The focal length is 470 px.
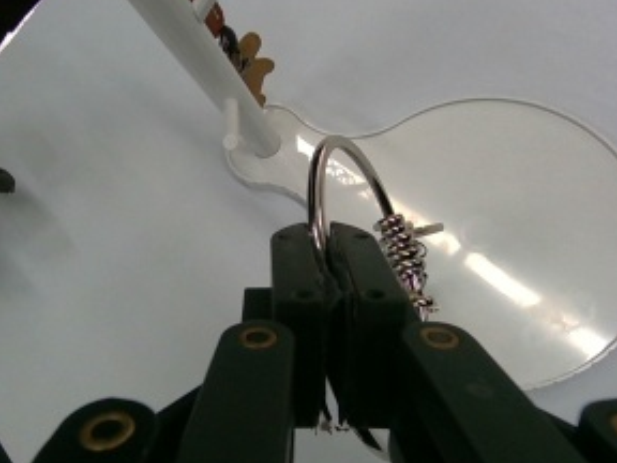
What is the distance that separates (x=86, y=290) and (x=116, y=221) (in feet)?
0.181

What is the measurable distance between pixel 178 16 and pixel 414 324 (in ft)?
0.544

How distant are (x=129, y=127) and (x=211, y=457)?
0.355 metres

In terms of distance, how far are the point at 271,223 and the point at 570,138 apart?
185mm

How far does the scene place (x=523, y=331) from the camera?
0.825ft

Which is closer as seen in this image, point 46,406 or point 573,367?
point 573,367

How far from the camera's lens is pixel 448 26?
0.317 metres

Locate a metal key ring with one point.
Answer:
(350, 181)

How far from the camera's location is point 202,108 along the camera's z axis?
34.8 cm

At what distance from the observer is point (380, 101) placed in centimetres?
31.6

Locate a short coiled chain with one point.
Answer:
(401, 256)

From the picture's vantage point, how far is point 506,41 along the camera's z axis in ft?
1.001

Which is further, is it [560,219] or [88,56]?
[88,56]

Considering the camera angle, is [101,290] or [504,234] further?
[101,290]

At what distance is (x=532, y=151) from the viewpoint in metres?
0.276

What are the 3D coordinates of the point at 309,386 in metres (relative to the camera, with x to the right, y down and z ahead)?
(0.000, 0.027, 0.081)

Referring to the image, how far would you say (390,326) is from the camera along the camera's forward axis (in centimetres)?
8.0

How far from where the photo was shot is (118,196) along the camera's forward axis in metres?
0.347

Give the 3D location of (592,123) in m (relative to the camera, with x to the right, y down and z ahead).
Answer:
(0.165, -0.063, 0.281)
